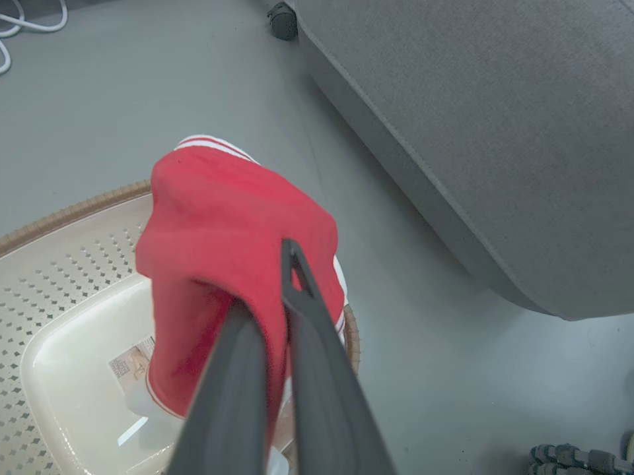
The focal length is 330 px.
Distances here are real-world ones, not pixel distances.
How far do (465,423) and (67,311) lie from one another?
1.610 feet

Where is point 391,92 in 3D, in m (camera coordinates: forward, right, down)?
(0.390, 0.089, -0.175)

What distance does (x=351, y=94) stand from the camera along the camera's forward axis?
446 mm

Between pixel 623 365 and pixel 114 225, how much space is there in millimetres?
765

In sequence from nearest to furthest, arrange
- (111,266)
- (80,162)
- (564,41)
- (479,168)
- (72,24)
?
(564,41), (111,266), (479,168), (80,162), (72,24)

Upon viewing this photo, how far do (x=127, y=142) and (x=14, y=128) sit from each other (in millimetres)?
143

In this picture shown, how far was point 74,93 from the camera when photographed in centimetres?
42.2

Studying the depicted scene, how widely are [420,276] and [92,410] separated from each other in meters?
0.44

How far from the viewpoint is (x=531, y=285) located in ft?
1.23

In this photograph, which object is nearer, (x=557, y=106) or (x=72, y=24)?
(x=557, y=106)

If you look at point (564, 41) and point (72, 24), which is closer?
point (564, 41)

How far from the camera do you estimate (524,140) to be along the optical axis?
30.9 cm

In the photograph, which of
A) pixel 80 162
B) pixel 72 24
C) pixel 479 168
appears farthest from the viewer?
pixel 72 24

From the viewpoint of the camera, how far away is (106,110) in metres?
0.43

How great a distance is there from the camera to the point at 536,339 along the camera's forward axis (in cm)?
51.5

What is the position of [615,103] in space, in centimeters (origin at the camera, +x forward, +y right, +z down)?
(25.6, 23.0, -10.4)

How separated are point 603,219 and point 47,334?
1.742 ft

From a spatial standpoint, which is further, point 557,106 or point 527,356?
point 527,356

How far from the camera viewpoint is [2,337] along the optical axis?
25.1cm

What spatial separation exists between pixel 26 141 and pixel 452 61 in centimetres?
51.9

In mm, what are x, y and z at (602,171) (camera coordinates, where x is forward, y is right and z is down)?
(277, 235, -55)

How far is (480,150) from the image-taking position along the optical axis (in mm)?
343

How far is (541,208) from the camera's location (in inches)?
12.78
